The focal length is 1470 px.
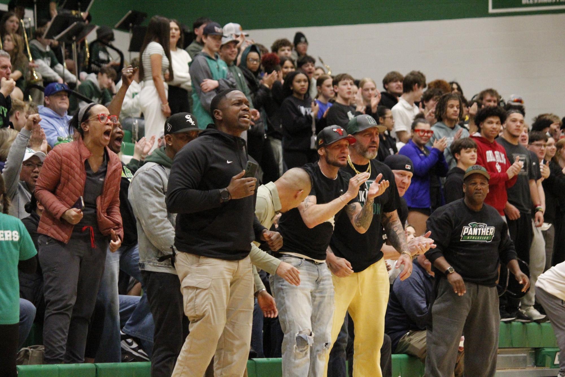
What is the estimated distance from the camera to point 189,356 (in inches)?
294

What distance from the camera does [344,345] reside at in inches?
399

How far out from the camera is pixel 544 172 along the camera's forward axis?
1636 cm

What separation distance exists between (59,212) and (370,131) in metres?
2.29

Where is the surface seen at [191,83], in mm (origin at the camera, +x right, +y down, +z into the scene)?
(-901, -1043, 14656)

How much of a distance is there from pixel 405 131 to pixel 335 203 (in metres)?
8.90

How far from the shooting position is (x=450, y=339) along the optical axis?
11.1 meters

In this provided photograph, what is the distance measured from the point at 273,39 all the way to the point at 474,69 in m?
3.87

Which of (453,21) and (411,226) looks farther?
(453,21)

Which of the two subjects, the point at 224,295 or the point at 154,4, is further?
the point at 154,4

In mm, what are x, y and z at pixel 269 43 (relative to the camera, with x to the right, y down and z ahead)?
(-234, -2671, 27109)

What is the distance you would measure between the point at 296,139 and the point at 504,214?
8.74 ft

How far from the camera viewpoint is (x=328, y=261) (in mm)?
9461

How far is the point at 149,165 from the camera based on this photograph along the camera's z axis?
30.0ft

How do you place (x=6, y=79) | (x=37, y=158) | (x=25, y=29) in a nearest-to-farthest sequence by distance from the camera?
(x=37, y=158), (x=6, y=79), (x=25, y=29)

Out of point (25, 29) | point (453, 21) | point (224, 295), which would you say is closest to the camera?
point (224, 295)

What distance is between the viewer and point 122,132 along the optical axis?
11062mm

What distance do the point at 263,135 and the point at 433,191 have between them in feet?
6.46

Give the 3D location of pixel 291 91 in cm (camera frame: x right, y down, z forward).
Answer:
(10, -109, 1669)

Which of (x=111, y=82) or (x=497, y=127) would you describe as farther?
(x=111, y=82)

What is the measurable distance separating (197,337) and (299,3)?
20120 mm

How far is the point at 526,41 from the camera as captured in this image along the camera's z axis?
2531 centimetres

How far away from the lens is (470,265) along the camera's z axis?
1137 cm
